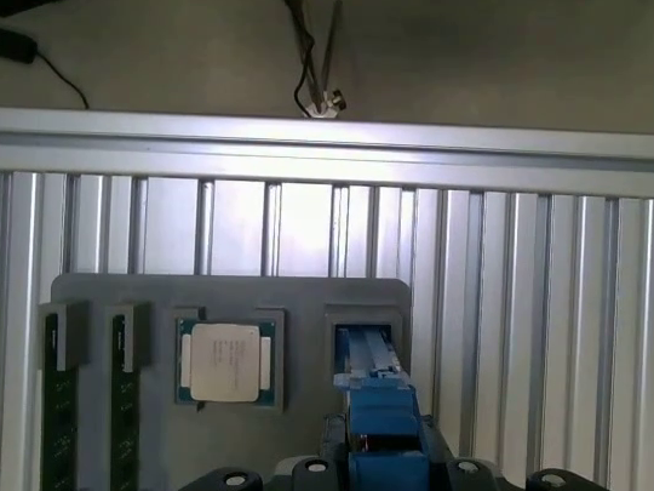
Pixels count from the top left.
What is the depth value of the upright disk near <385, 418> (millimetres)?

127

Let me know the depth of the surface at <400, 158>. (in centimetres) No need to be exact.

28

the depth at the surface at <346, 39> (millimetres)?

1122

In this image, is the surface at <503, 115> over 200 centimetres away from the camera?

No.

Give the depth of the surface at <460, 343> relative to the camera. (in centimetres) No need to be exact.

27

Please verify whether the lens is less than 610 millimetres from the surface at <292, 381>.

Yes.

